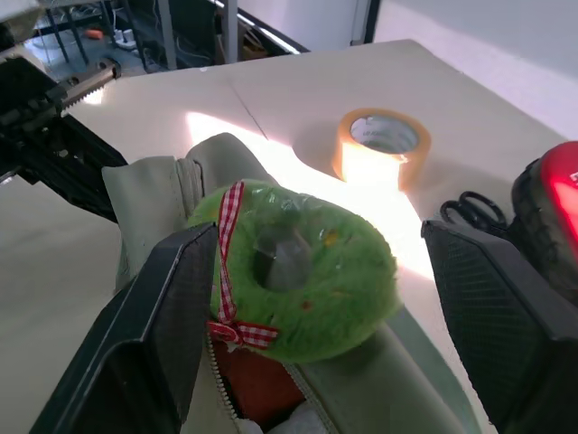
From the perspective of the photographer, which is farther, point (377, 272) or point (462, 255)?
point (377, 272)

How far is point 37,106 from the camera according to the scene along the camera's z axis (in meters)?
0.18

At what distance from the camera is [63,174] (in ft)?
0.62

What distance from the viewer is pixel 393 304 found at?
0.394 feet

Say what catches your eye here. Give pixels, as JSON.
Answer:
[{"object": "green plush keychain", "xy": [302, 266]}]

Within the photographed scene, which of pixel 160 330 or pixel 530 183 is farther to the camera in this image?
pixel 530 183

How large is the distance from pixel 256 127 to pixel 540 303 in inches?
18.32

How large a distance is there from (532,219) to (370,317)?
0.27 meters

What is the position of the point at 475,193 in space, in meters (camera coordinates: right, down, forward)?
(0.214, -0.025, 0.397)

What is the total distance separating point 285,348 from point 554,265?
10.89 inches

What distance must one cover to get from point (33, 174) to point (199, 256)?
6.32 inches

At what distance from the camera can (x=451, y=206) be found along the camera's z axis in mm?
385

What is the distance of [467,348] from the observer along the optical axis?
0.255ft

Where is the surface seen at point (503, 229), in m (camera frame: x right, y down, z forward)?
(0.218, 0.013, 0.351)

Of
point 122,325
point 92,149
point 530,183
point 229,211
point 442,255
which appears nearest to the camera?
point 122,325

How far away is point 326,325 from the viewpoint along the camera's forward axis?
0.388 feet

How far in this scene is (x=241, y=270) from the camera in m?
0.13

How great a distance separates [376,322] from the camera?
118 millimetres
